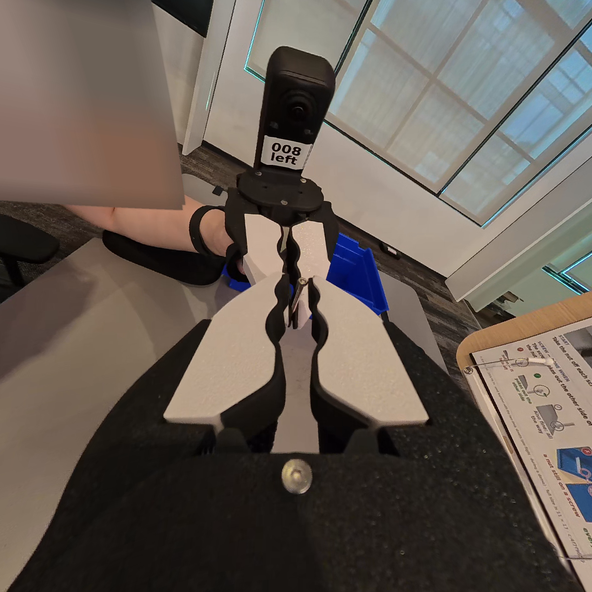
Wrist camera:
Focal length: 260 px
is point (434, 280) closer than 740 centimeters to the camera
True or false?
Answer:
True.
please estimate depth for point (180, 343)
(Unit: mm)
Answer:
83 millimeters.
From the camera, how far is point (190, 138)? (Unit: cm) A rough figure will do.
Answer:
225 centimeters.
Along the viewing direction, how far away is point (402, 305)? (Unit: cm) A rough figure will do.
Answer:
72 centimeters.
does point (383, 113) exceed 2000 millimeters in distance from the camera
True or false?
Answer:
True.
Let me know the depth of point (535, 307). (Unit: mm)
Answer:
3460 millimeters.
